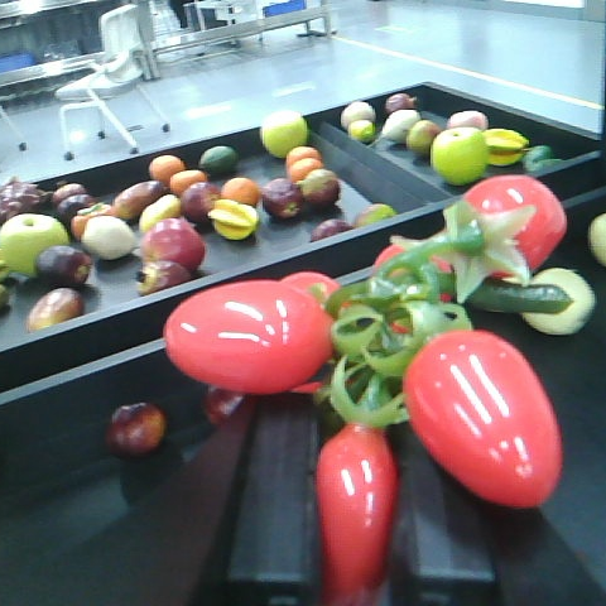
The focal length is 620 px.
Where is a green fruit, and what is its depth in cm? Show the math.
Pixel: (219, 160)
Edges: (200, 160), (236, 160)
Apparent size = 236 - 200 = 36 px
Actual size ~ 8.3 cm
Distance = focal length * actual size / apparent size = 620 * 8.3 / 36 = 142.9 cm
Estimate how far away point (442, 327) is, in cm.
12.0
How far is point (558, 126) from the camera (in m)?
1.219
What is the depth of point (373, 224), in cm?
95.9
